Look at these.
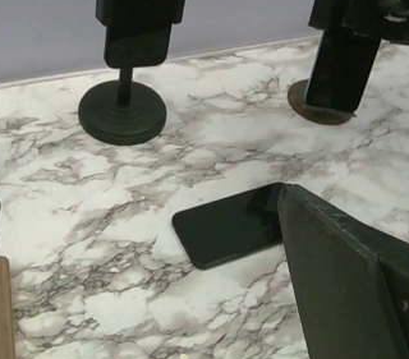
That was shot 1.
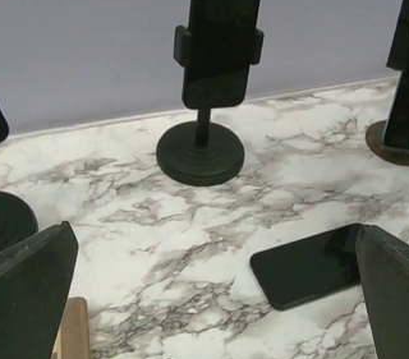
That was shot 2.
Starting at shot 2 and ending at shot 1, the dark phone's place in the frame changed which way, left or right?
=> left
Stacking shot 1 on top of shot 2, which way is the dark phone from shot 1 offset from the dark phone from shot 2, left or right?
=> left
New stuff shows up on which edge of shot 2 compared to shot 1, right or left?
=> left
